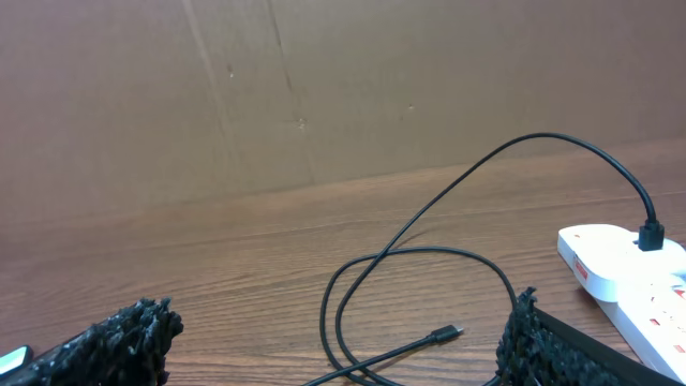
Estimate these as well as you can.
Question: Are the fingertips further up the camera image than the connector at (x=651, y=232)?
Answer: no

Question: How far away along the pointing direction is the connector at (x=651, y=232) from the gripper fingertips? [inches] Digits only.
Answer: 5.9

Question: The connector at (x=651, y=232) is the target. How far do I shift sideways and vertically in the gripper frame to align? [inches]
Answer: 9.1 right; 2.5 down

